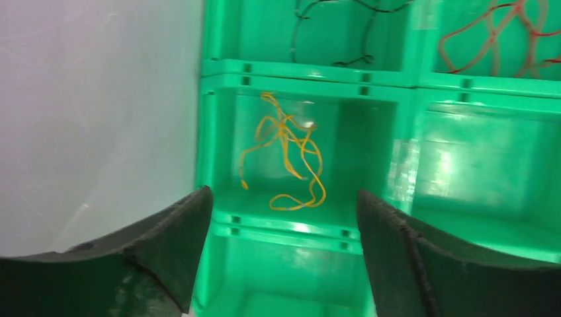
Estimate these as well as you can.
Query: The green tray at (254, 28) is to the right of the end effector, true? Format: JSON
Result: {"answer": false}
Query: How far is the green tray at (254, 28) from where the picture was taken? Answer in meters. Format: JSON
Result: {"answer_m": 0.288}
